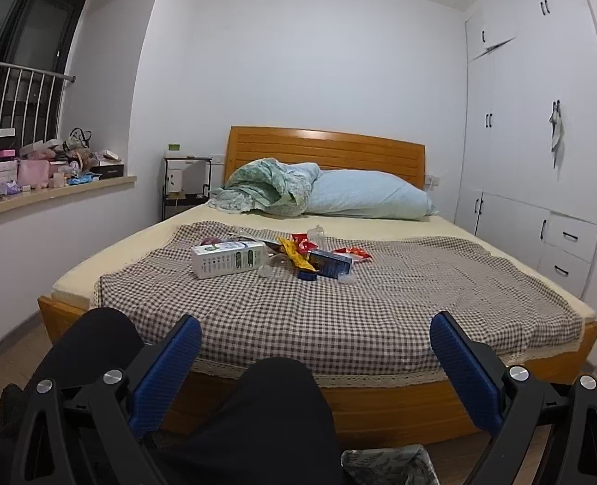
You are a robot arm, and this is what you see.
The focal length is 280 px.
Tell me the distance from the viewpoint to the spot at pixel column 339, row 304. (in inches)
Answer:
25.6 in
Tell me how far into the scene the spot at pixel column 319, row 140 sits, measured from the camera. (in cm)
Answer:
233.0 cm
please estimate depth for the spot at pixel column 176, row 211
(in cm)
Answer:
223.3 cm
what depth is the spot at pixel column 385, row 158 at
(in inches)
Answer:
92.0 in
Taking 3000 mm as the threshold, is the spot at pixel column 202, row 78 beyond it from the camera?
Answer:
no
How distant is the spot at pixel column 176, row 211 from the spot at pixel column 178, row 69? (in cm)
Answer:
132.5 cm
